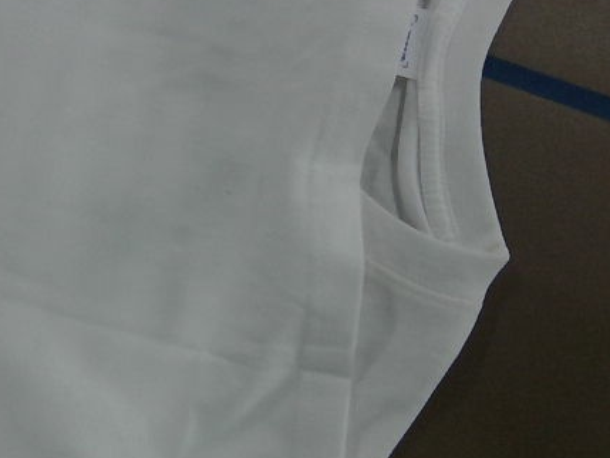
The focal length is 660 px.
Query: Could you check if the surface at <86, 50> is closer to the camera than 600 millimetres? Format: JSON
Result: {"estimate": true}
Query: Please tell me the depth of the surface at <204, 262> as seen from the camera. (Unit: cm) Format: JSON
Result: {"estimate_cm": 27.0}
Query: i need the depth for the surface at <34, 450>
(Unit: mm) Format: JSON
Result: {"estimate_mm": 266}
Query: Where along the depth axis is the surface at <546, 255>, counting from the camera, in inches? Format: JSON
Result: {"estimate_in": 10.6}
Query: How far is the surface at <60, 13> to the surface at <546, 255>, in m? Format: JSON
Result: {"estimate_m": 0.231}
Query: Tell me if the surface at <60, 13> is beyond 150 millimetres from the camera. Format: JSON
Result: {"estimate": true}
